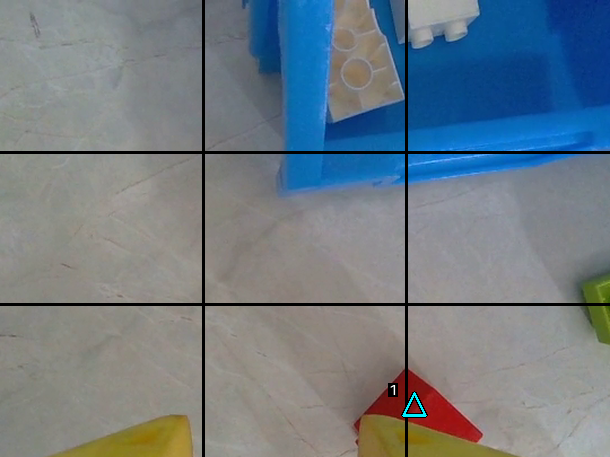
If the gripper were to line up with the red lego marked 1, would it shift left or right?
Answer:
Right
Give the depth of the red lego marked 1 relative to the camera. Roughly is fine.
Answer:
189 millimetres
